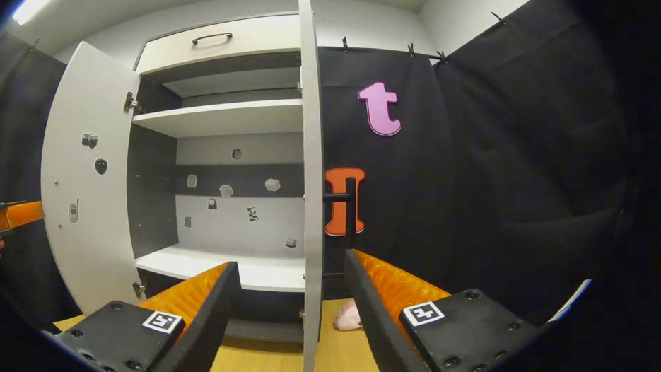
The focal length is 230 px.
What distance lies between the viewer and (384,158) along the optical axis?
0.895m

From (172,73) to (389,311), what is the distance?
27.09 inches

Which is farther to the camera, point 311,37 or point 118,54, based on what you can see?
point 118,54

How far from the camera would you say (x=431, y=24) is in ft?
4.991

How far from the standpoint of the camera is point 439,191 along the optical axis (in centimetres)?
89.7

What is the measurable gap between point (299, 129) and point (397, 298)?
0.597 m

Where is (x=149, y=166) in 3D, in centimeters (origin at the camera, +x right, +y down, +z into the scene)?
(-51.9, -5.2, 50.4)

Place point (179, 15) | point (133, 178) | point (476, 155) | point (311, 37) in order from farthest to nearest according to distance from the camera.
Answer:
point (179, 15), point (476, 155), point (133, 178), point (311, 37)

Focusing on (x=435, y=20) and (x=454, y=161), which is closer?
(x=454, y=161)

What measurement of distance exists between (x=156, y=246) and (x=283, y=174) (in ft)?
1.615

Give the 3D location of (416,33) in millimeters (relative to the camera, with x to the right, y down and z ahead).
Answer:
(920, -1584, 1602)

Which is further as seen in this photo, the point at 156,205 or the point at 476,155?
the point at 476,155

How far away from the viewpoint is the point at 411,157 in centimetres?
90.1

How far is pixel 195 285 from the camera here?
0.334 ft

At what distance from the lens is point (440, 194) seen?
35.29 inches

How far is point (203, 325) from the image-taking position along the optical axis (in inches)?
2.68

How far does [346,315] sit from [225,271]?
27.54 inches

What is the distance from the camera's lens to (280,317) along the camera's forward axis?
59.5cm

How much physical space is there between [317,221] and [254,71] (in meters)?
0.534

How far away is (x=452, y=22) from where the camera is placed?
128.3cm

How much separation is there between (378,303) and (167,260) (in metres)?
0.629

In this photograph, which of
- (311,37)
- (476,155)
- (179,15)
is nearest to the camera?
(311,37)

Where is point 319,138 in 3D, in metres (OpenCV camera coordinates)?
(-0.009, -0.045, 0.187)
